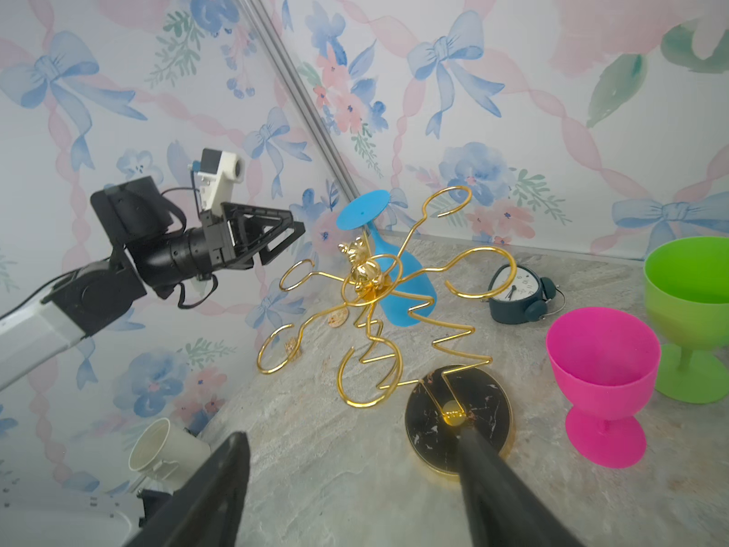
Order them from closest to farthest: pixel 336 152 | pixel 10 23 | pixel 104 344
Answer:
pixel 10 23 < pixel 104 344 < pixel 336 152

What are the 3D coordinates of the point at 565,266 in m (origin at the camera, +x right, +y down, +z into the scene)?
(0.357, -0.012, 0.562)

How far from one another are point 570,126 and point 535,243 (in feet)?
0.757

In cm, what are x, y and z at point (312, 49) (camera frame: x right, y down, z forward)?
(-11.8, -46.7, 67.6)

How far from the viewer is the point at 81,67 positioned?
508 millimetres

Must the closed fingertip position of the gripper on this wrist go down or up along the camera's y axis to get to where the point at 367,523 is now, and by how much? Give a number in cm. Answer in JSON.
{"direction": "down", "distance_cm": 27.6}

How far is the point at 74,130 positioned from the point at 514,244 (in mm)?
860

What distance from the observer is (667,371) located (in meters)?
0.391

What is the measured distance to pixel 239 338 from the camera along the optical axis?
0.790 m

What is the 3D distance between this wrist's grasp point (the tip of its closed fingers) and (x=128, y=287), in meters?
0.379

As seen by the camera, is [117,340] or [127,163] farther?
[117,340]

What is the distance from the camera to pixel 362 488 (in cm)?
46.1

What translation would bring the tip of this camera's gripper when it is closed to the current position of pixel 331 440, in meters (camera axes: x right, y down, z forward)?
(-0.056, 0.225, 0.445)

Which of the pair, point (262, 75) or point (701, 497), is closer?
point (701, 497)

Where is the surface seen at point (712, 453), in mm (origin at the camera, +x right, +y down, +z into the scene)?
(360, 174, 332)

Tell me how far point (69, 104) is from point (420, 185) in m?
0.687

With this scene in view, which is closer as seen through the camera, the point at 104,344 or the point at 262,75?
the point at 104,344

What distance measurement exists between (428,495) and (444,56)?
62.8 cm

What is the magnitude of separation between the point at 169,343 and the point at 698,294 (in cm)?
87.6

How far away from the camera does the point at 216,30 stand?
2.116 feet

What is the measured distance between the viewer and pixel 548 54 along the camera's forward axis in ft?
1.401

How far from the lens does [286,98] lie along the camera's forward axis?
77.1cm

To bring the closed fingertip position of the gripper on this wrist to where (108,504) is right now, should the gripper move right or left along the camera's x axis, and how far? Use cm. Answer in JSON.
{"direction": "left", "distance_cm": 33.7}

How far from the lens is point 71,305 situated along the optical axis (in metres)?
0.316

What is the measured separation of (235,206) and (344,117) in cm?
51.1

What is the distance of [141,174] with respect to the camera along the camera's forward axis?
58.9 cm

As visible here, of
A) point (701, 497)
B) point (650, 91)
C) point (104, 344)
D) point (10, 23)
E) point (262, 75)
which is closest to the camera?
point (701, 497)
